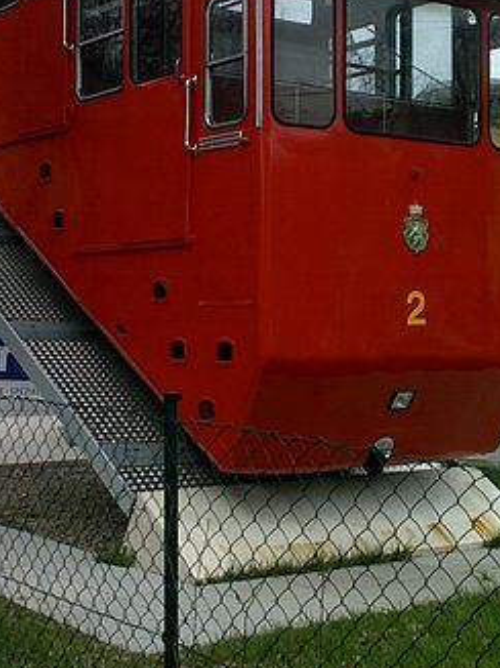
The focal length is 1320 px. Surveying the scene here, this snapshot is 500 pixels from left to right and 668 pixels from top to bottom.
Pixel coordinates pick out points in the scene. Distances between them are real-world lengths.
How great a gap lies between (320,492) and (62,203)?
9.29 feet

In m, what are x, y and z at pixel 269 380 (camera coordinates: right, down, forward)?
(0.11, 0.27, 7.81)

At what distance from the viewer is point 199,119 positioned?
8.17 meters

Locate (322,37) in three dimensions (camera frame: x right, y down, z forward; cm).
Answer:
(45, -181, 798)

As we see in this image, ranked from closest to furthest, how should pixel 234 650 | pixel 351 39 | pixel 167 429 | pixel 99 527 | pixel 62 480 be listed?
pixel 167 429, pixel 234 650, pixel 351 39, pixel 99 527, pixel 62 480

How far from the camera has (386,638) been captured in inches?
255

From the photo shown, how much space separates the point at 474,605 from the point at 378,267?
6.84ft

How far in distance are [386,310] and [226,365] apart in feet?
3.41

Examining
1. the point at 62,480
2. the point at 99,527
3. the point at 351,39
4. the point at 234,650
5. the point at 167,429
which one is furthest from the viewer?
the point at 62,480

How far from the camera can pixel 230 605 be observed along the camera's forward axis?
735 cm

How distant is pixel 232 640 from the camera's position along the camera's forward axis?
6536 mm

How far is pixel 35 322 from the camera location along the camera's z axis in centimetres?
937

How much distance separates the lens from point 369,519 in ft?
28.5

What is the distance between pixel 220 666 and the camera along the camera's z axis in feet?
19.1

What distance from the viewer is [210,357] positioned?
26.9 ft

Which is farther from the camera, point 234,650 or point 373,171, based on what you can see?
point 373,171

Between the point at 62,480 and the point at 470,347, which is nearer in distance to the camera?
the point at 470,347

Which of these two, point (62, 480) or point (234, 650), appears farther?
point (62, 480)

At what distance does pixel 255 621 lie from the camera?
703 cm

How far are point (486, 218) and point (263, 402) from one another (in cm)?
203

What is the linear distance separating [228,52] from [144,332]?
1.99 m

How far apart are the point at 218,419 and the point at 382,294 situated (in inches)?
49.9

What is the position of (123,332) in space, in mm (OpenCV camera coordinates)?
(-863, -7, 9033)
